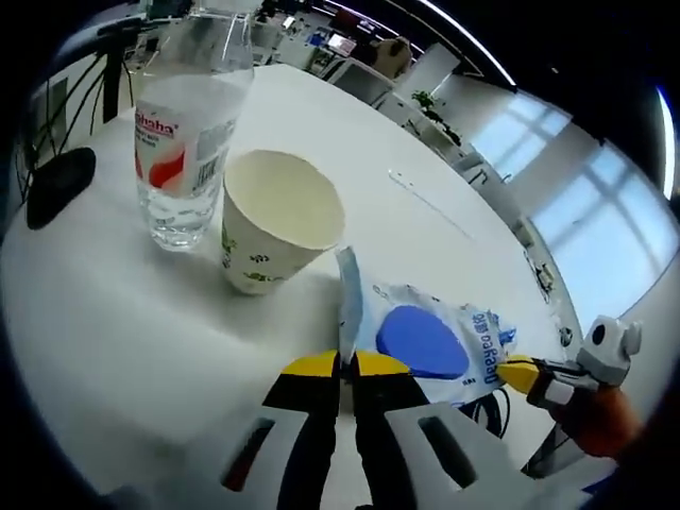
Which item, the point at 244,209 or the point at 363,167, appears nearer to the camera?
the point at 244,209

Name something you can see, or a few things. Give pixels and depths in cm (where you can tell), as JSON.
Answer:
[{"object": "clear water bottle", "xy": [186, 138]}, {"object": "black cable", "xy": [491, 410]}, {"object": "black mouse", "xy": [60, 186]}, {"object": "white table", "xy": [106, 319]}, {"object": "paper cup", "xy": [279, 217], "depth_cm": 9.7}]

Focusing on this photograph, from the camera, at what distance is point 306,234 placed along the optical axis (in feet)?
0.330

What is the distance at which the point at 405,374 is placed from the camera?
0.081 meters

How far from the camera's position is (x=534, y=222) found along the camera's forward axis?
6.691ft

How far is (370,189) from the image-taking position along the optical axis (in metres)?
0.331

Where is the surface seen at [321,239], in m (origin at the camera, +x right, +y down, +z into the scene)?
(-0.012, -0.006, 0.104)

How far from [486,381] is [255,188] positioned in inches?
9.93

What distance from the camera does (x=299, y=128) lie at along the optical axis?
33.1 centimetres

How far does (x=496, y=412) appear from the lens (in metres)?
0.198

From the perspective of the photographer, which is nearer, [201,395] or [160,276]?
[201,395]

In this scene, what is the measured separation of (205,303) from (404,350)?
0.142 metres

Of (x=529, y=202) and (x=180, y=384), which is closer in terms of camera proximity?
(x=180, y=384)

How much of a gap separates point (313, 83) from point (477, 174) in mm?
2674

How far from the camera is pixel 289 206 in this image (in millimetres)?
106

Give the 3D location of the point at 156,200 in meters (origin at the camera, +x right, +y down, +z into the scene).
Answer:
(-0.101, -0.028, 0.085)

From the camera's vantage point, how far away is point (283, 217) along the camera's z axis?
0.323ft
